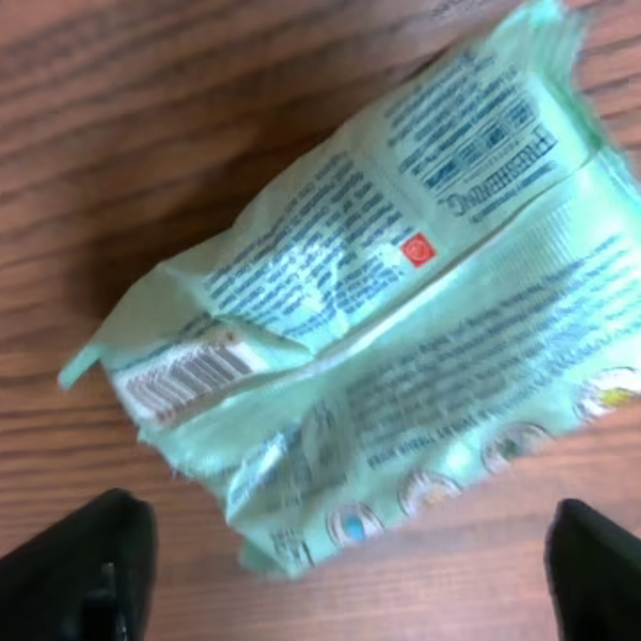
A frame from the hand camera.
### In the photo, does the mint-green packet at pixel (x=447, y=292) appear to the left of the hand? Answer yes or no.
No

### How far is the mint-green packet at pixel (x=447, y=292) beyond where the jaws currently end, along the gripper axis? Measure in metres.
~0.028 metres

